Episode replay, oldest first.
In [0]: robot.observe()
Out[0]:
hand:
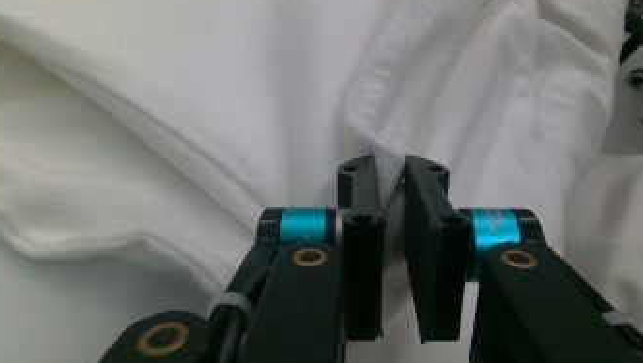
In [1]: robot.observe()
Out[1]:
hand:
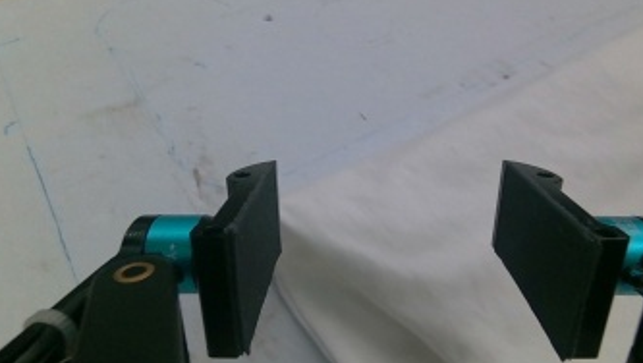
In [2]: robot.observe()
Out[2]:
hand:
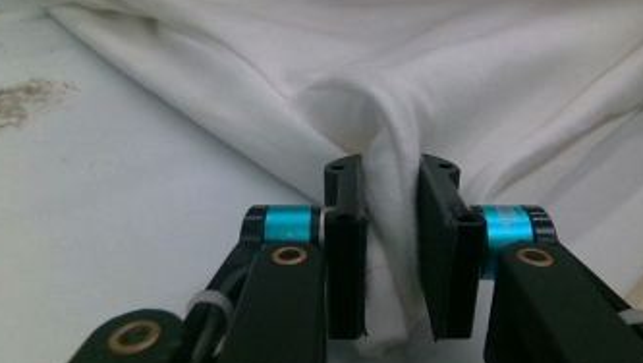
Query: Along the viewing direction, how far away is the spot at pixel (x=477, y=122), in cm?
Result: 12.2 cm
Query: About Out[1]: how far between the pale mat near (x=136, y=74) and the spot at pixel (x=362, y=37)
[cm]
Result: 13.0 cm
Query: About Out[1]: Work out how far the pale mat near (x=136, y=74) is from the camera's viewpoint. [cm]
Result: 23.2 cm
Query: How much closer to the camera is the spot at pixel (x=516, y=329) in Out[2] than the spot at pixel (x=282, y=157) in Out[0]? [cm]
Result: 6.9 cm
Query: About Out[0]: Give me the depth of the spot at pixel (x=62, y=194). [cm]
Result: 10.6 cm
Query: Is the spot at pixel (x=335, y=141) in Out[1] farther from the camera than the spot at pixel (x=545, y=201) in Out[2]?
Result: yes
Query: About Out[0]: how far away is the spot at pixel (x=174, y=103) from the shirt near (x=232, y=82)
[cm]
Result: 2.3 cm
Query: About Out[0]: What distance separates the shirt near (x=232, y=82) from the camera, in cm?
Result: 14.7 cm
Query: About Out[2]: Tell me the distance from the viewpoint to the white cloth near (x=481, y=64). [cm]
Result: 12.1 cm
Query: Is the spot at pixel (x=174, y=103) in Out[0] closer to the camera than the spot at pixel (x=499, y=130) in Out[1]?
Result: yes
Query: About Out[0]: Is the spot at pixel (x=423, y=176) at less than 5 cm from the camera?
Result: no
